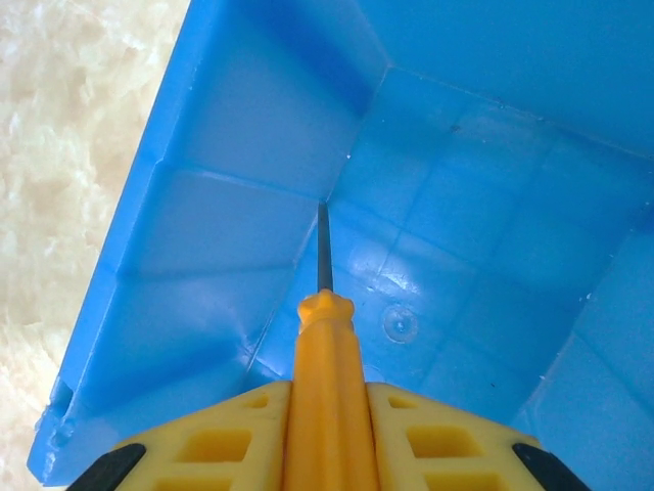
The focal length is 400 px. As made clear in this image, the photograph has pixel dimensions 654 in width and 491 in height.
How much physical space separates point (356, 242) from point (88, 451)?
0.460 feet

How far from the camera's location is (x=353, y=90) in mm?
179

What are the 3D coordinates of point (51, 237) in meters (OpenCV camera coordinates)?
(-0.208, -0.009, 0.300)

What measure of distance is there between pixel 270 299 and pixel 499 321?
111 millimetres

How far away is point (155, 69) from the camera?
0.847ft

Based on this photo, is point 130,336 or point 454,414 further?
point 130,336

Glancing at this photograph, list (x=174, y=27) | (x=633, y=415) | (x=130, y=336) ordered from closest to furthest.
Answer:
(x=130, y=336), (x=633, y=415), (x=174, y=27)

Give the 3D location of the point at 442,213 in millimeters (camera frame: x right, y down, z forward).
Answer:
(55, -17, 190)

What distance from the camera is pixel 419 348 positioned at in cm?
19.4

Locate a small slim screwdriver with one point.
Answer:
[327, 358]

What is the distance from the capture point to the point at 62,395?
0.419 feet

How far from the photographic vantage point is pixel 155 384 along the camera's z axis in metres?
0.156

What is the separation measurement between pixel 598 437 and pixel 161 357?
0.591ft

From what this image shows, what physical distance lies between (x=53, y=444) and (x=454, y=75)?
206mm

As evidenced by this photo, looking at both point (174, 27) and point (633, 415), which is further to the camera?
point (174, 27)

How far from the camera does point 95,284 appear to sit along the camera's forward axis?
12.0 centimetres

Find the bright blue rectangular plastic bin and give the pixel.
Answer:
[204,205]

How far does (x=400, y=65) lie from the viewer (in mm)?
192

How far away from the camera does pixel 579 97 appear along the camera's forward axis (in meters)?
0.145
